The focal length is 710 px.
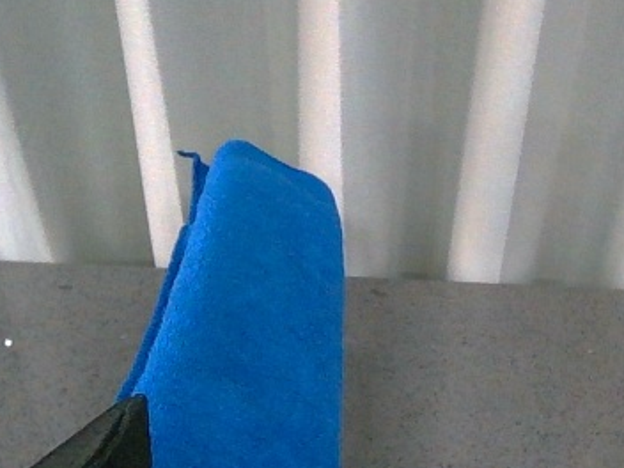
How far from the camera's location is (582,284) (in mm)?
704

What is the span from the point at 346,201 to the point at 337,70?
4.67 inches

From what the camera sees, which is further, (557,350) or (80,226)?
(80,226)

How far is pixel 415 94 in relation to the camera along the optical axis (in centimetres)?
61.3

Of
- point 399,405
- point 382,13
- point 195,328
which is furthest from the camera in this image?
point 382,13

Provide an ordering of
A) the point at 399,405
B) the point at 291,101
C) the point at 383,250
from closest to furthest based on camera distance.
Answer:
the point at 399,405, the point at 291,101, the point at 383,250

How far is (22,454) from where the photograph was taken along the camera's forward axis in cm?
47.9

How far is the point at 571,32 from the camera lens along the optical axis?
562 millimetres

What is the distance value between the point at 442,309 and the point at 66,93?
38.5 cm

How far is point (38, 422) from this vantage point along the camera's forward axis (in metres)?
0.51

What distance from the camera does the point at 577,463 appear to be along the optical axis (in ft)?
1.51

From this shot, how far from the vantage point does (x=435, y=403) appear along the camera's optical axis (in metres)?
0.52

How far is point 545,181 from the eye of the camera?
631mm

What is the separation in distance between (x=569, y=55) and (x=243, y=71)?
0.899 ft

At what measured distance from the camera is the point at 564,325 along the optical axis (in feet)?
1.99

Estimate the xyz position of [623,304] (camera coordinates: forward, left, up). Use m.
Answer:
(0.637, -0.291, -0.065)

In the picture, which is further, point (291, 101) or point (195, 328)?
point (291, 101)

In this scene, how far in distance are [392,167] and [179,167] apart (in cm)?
18.7

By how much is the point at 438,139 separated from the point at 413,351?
19.4 centimetres

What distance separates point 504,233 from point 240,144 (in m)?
0.28

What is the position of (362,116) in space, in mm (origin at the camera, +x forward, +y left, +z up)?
(601, -43, 98)

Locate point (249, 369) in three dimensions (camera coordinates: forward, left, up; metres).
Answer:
(0.330, 0.029, -0.063)

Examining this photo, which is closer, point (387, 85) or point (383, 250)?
point (387, 85)
